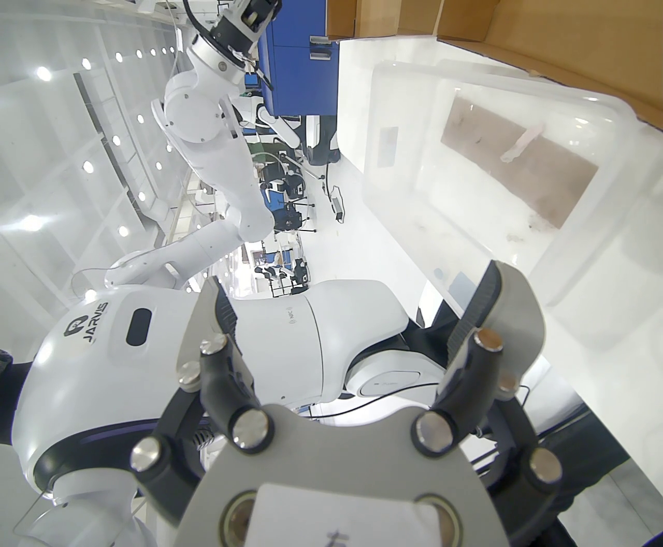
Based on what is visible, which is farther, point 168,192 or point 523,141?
point 168,192

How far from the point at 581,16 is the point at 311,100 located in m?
1.419

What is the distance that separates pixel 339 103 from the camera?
2.185ft

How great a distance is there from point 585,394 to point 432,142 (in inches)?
14.18

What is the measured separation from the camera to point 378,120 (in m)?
0.358

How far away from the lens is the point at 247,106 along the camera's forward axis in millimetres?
3338

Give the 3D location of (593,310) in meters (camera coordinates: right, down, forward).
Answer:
(0.229, 0.044, 0.221)

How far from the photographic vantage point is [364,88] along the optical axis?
528 millimetres

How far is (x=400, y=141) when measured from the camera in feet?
1.294

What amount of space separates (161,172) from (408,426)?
288.72 inches

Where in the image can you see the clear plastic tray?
(596, 103)

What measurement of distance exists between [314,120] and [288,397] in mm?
2717

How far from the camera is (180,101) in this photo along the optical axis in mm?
322

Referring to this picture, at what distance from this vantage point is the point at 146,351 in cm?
32.2

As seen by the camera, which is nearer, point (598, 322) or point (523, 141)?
point (598, 322)

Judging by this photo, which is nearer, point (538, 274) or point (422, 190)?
point (538, 274)

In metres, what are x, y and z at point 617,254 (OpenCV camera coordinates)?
(0.226, -0.007, 0.197)

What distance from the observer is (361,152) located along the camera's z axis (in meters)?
0.594
